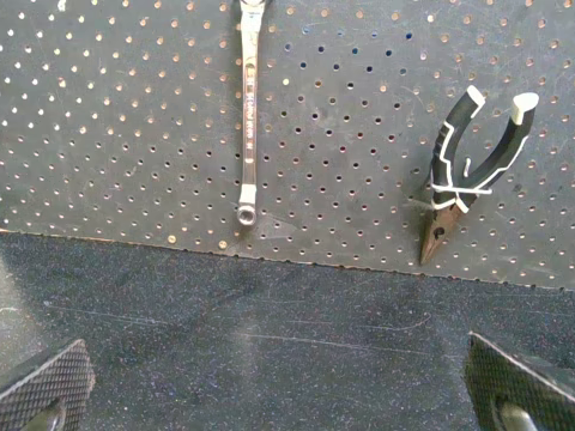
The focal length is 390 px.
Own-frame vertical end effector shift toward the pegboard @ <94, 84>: up
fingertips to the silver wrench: left 3.0 cm, then up 5.4 cm, then forward 25.0 cm
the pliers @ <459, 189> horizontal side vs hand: right
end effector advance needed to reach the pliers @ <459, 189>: 21.7 cm
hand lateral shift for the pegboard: left 16.9 cm
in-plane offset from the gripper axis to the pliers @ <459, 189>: right 13.4 cm, then down 4.1 cm
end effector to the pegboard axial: 27.0 cm
